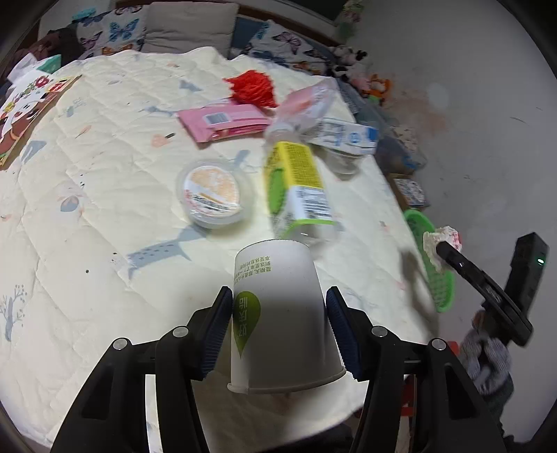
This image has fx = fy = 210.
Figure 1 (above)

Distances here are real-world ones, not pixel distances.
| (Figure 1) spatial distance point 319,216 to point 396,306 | 18 cm |
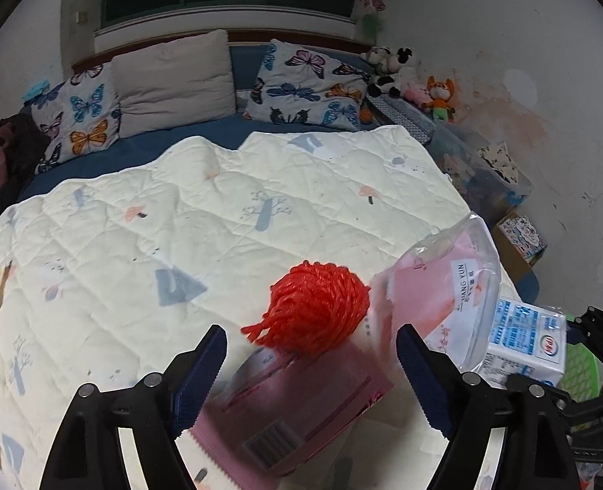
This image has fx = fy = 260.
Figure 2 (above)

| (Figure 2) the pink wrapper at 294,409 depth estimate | 13 cm |
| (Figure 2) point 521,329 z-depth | 13 cm |
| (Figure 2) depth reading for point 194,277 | 20 cm |
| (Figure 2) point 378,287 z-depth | 21 cm |
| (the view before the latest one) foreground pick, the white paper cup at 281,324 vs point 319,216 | the white paper cup at 281,324 |
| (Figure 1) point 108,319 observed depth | 12 cm |
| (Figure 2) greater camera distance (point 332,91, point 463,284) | point 332,91 |
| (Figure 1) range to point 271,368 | 8 cm |
